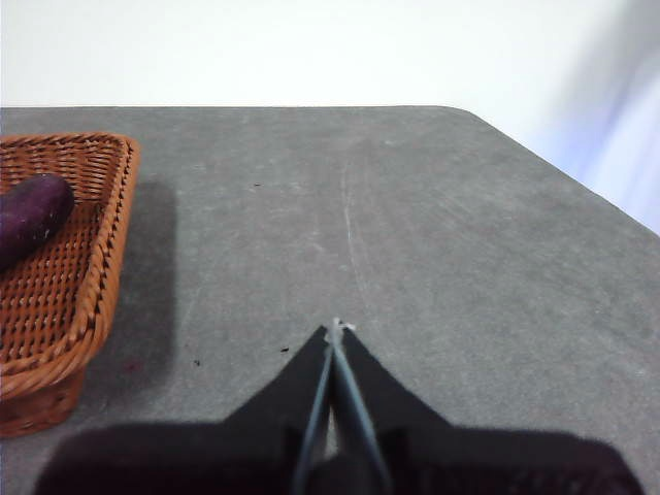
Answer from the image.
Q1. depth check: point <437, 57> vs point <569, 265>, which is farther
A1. point <437, 57>

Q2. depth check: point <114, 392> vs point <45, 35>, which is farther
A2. point <45, 35>

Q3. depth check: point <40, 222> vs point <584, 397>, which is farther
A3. point <40, 222>

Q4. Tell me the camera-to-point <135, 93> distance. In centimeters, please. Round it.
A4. 68 centimetres

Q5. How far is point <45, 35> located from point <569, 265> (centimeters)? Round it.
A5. 69 centimetres

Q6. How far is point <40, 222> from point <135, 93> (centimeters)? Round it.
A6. 40 centimetres

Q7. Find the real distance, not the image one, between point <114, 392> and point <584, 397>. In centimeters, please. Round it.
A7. 28 centimetres

